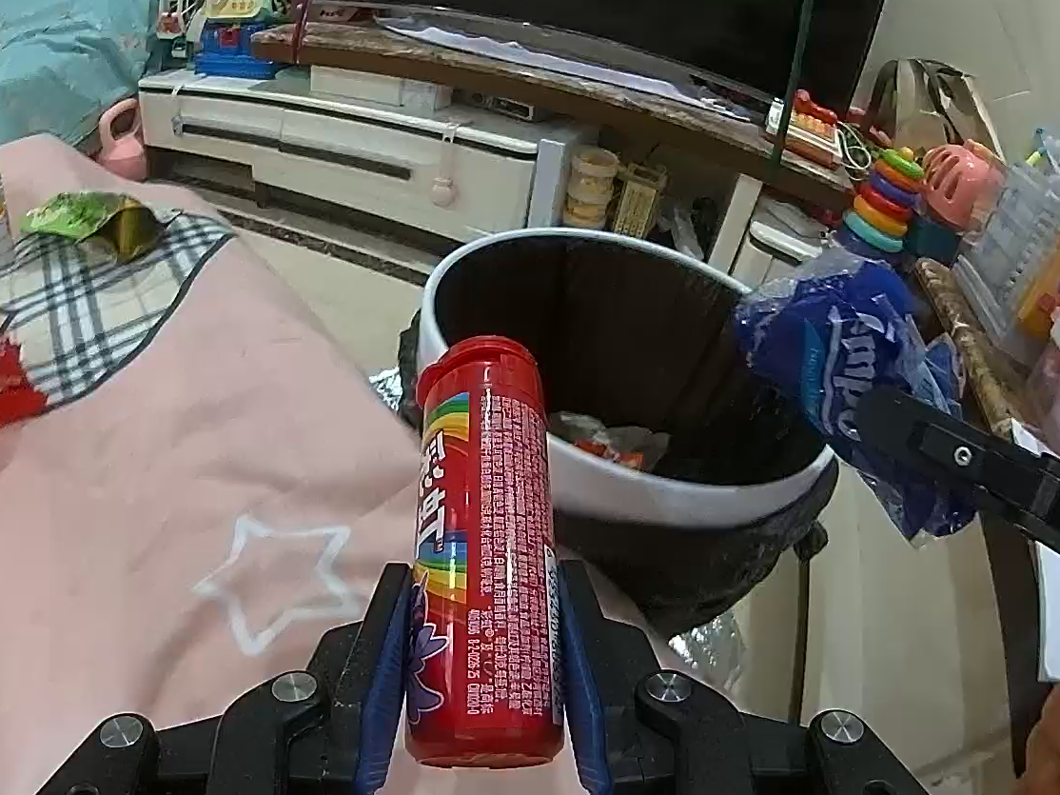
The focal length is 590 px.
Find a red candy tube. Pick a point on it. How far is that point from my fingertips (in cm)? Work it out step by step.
Where the fingertips would meet: at (477, 583), depth ≈ 13.1 cm
Red candy tube: at (482, 669), depth ≈ 8.9 cm
Forward = object depth - fingertip depth = 8.9 - 13.1 = -4.2 cm
Right of the fingertips ≈ 0.1 cm
Down from the fingertips ≈ 0.4 cm
Straight-line distance = √(forward² + right² + down²) = √((-4.2)² + 0.1² + 0.4²) = 4.2 cm
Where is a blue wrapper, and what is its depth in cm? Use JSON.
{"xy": [831, 334], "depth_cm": 14.3}
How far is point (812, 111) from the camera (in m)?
0.81
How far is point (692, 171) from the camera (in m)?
1.14
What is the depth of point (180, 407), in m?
0.23
